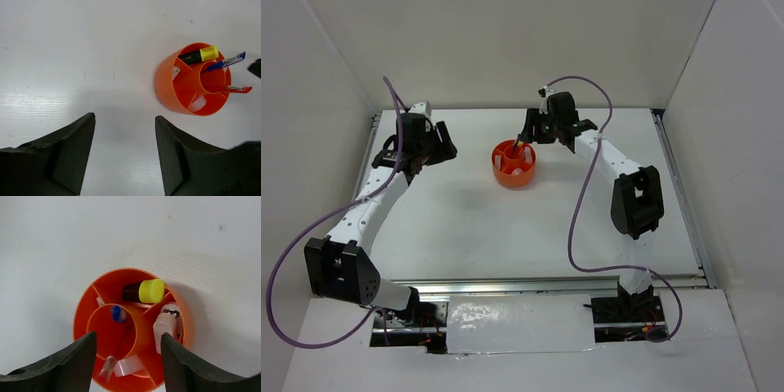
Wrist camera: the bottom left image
Q1. Give the along-axis distance from the fingertip plane to the organizer @ (84,305). Use centimeters. Leave out the unit.
A1. 9.5

Q2. Relative to the hand, does the red pen @ (107,366) fall on the left or right?
A2. left

Q3. For alignment with the yellow-capped marker @ (144,290), is a left correction of the hand required?
A3. No.

Q4. Give me the depth of the blue pen @ (117,313). Use centimeters. Leave out the unit.
A4. 21.9

Q5. Should the TCP slide left or right to align with the organizer @ (84,305)?
A5. left

Q6. How far must I push the gripper forward so the fingertips line up with the yellow-capped marker @ (144,290)? Use centimeters. Leave out the unit.
A6. 7.7

Q7. Are the gripper and the blue pen @ (117,313) aligned to within 2 centimetres?
A7. No.

Q8. What's the range from the camera to the red pen @ (107,366)? Use centimeters. Leave out the unit.
A8. 18.3

